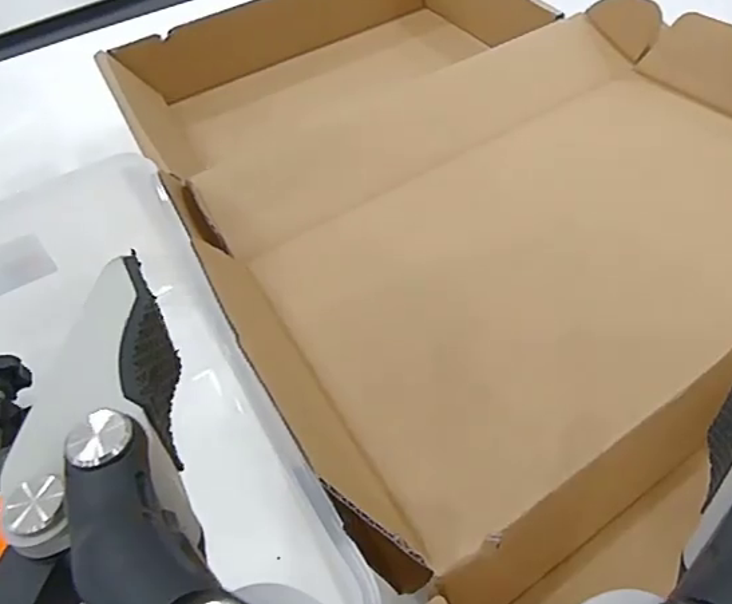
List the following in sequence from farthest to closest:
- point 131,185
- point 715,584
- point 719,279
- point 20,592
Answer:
point 131,185 > point 719,279 > point 20,592 > point 715,584

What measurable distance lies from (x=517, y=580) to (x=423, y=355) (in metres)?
0.099

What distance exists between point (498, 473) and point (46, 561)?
0.626 ft

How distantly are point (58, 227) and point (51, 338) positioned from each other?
7.8 cm

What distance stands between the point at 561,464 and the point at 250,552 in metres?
0.151

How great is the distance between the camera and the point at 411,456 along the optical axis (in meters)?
0.269

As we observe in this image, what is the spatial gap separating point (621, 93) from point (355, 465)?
0.311m

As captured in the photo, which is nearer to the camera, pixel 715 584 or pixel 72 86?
pixel 715 584

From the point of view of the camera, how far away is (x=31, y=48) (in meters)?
1.588

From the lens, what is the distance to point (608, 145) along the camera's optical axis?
0.380 metres

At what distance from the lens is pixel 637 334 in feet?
0.924

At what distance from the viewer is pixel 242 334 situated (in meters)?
0.270

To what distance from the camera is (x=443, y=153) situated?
405mm

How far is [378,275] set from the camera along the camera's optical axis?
344mm

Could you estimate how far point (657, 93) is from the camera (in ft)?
1.338

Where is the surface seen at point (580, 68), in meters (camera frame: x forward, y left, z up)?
(0.434, -0.144, 0.163)

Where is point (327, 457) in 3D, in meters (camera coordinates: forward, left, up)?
(0.239, 0.016, -0.054)

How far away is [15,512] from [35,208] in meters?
0.332

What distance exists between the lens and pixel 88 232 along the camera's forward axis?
0.401 metres

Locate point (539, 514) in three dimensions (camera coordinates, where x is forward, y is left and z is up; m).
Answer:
(0.251, -0.063, -0.082)

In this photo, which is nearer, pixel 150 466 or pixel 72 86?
pixel 150 466

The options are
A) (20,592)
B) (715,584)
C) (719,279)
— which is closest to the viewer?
(715,584)

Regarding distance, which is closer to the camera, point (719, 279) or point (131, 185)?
point (719, 279)
